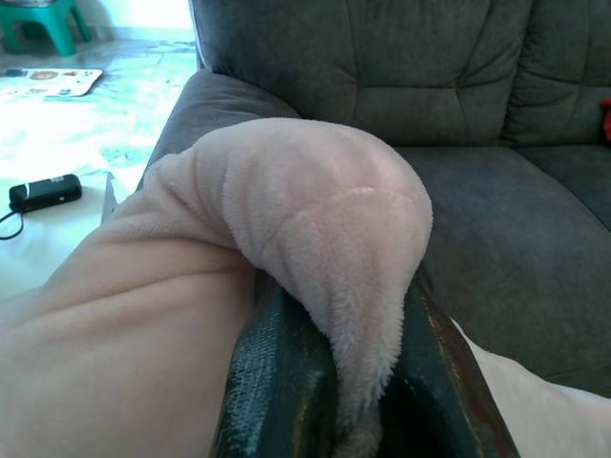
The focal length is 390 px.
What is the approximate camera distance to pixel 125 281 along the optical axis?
0.328 ft

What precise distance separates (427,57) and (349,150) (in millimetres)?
817

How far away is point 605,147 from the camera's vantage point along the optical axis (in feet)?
2.915

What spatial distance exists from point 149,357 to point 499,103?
3.162ft

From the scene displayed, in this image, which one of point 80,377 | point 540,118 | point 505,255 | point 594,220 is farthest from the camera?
point 540,118

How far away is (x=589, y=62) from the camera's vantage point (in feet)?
2.793

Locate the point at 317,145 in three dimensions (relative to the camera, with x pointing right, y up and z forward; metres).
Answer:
(0.002, 0.015, 0.073)

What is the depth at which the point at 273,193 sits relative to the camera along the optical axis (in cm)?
6.7

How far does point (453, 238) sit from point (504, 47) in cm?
51.5

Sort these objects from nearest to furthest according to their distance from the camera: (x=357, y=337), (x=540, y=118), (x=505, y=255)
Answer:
(x=357, y=337)
(x=505, y=255)
(x=540, y=118)

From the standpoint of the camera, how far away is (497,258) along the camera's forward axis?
1.835ft

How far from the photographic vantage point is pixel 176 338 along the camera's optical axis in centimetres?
9.4

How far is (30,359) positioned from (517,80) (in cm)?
101.3

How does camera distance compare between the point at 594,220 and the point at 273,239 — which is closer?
the point at 273,239

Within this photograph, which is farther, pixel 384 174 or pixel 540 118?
pixel 540 118

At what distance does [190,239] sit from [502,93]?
94.5cm

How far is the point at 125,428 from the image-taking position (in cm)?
8.0

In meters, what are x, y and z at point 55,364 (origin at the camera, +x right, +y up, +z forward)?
(-0.056, -0.031, 0.086)

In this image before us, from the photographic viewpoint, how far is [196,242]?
0.105m

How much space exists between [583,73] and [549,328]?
664 mm

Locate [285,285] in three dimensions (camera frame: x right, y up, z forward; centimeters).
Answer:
(-0.3, -1.0, 6.4)

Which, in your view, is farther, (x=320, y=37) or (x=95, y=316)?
(x=320, y=37)

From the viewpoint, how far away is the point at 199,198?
3.84 inches
